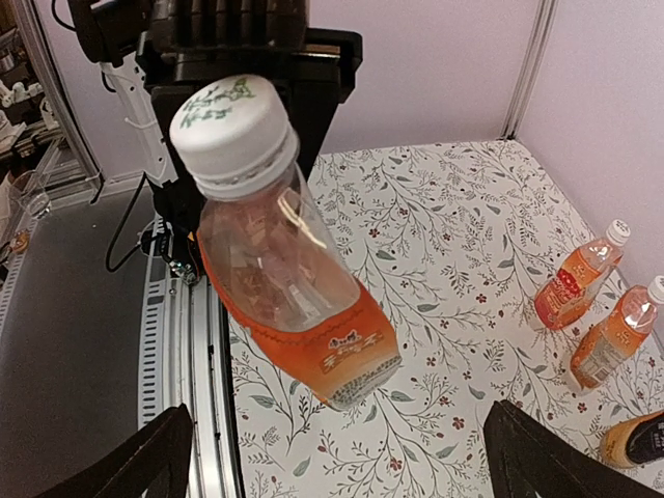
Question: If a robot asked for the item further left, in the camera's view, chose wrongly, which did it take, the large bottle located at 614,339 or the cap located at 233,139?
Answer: The large bottle

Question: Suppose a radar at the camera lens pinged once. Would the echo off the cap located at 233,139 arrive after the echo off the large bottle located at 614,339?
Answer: No

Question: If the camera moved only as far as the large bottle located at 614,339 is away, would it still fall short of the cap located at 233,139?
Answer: No

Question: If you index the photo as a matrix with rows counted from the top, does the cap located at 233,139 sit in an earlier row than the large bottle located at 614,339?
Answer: Yes

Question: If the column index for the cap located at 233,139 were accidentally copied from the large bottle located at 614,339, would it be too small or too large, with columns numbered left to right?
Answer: Too large

